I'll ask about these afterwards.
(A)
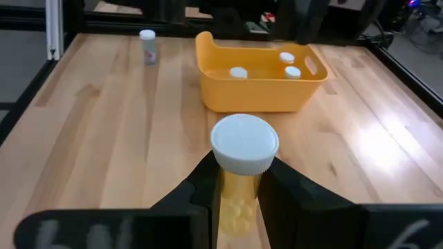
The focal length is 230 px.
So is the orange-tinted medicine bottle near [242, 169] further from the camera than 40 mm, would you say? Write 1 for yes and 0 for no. 1
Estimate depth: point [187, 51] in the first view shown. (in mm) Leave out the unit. 491
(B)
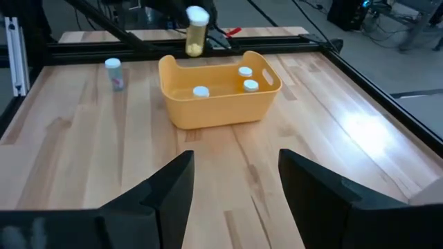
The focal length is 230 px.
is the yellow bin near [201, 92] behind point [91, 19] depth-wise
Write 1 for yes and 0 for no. 0
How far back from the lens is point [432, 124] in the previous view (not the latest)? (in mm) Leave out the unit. 409
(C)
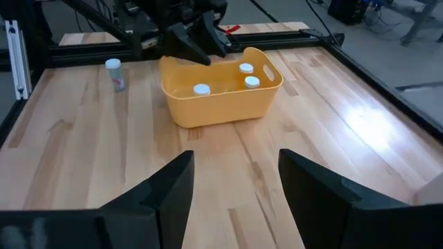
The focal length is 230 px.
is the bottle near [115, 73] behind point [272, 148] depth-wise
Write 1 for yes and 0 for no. 1
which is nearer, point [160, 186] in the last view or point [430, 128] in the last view point [160, 186] in the last view
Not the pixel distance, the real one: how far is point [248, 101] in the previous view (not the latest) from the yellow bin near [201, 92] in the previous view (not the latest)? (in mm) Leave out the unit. 78
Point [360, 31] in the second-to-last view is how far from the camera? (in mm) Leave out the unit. 3060
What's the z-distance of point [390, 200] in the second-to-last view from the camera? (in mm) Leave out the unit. 61
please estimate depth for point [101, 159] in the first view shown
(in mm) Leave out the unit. 289
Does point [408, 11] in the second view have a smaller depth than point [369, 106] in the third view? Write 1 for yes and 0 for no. 0
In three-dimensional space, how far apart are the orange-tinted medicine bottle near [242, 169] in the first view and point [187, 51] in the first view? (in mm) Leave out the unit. 454
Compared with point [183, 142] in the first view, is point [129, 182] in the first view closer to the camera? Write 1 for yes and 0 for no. 1
